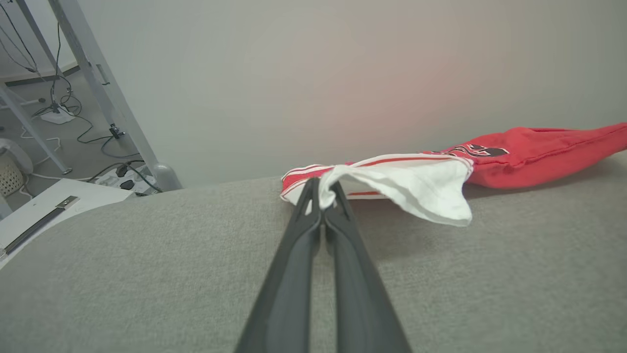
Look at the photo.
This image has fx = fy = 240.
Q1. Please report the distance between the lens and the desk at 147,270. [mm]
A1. About 184 mm

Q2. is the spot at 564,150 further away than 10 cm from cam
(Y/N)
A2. Y

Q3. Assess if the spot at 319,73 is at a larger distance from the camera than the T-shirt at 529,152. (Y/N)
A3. Y

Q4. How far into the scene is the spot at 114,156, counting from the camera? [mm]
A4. About 988 mm

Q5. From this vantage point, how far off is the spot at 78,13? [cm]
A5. About 27.0 cm

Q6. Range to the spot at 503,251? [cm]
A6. About 17.6 cm

